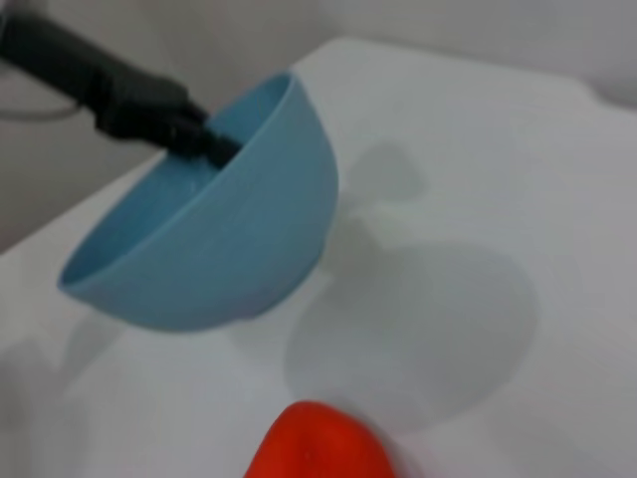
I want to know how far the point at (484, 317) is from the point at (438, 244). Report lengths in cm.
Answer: The distance from the point at (484, 317) to the point at (438, 244) is 8.1 centimeters.
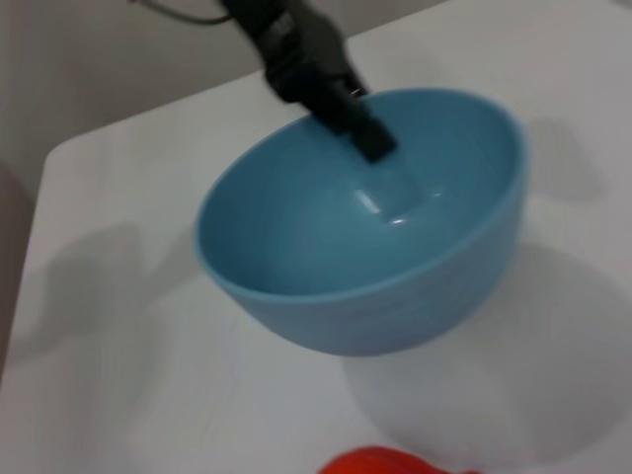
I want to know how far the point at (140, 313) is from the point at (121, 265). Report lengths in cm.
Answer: The distance from the point at (140, 313) to the point at (121, 265) is 6.4 centimeters.
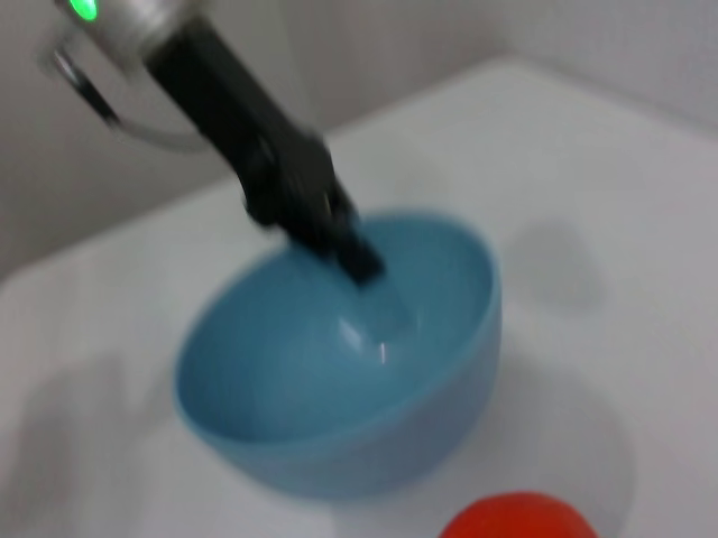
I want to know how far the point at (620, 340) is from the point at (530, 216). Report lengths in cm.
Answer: The distance from the point at (620, 340) to the point at (530, 216) is 15.2 centimeters.
